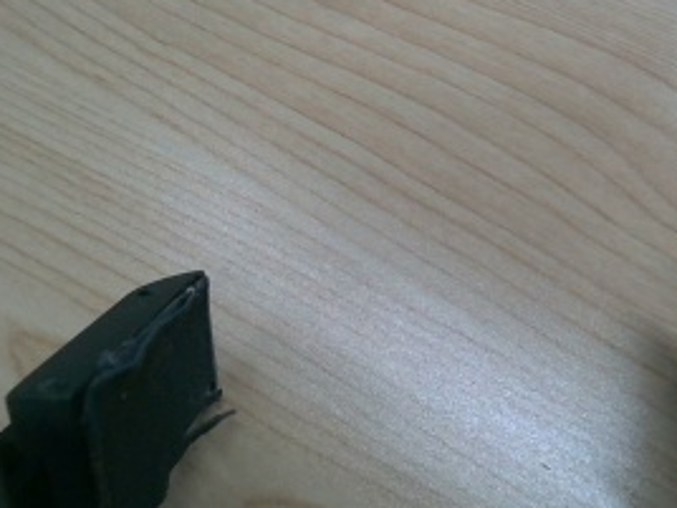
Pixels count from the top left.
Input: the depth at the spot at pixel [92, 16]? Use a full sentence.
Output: In this image, the depth of the spot at pixel [92, 16] is roughly 16.1 cm.
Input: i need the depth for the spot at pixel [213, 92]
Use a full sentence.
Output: In this image, the depth of the spot at pixel [213, 92] is roughly 14.1 cm.
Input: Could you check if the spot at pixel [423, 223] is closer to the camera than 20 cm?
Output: Yes
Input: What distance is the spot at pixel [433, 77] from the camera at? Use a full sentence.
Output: From the viewpoint of this photo, the spot at pixel [433, 77] is 13.6 cm away.
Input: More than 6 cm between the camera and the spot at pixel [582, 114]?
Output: Yes
